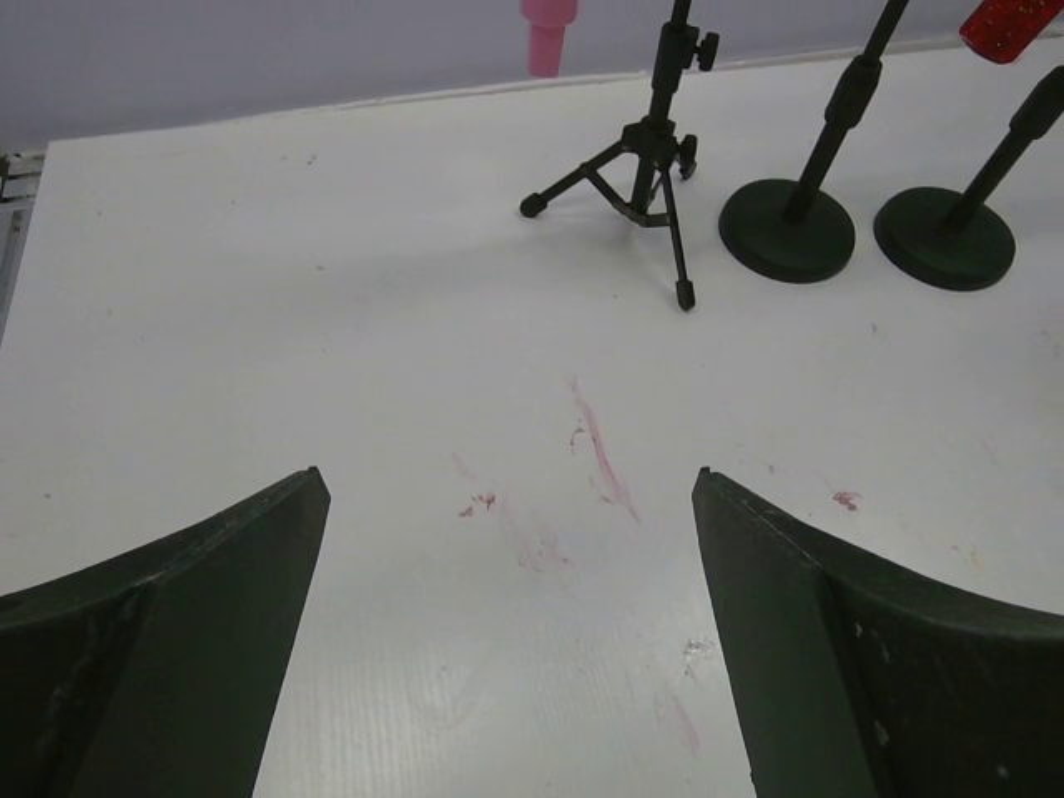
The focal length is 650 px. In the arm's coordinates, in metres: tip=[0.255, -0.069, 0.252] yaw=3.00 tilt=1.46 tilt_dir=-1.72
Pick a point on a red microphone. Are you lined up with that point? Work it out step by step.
Red microphone: pixel (999, 32)
Where the gripper would land if it went straight down: (506, 688)
Error right in the image ≈ 0.290 m
Error up in the image ≈ 0.337 m
Image right, in the arm's axes = (cos(yaw), sin(yaw)) = (cos(3.00), sin(3.00)) = (-0.990, 0.141)
Image up, in the arm's axes = (-sin(yaw), cos(yaw)) = (-0.141, -0.990)
Move = error right × image right + error up × image up = 0.290 × (-0.990, 0.141) + 0.337 × (-0.141, -0.990) = (-0.335, -0.293) m
Goal = tip + move = (0.255, -0.069) + (-0.335, -0.293) = (-0.080, -0.362) m
Length of the move = √((-0.335)² + (-0.293)²) = 0.445 m
Lined up (within 0.02 m)? 0.445 ≥ 0.02, so no
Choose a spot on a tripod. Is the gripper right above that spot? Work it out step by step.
Tripod: pixel (652, 140)
Where the gripper would land if it went straight down: (506, 688)
Error right in the image ≈ 0.095 m
Error up in the image ≈ 0.341 m
Image right, in the arm's axes = (cos(yaw), sin(yaw)) = (cos(3.00), sin(3.00)) = (-0.990, 0.141)
Image up, in the arm's axes = (-sin(yaw), cos(yaw)) = (-0.141, -0.990)
Move = error right × image right + error up × image up = 0.095 × (-0.990, 0.141) + 0.341 × (-0.141, -0.990) = (-0.142, -0.324) m
Goal = tip + move = (0.255, -0.069) + (-0.142, -0.324) = (0.113, -0.393) m
Length of the move = √((-0.142)² + (-0.324)²) = 0.354 m
Lined up (within 0.02 m)? 0.354 ≥ 0.02, so no
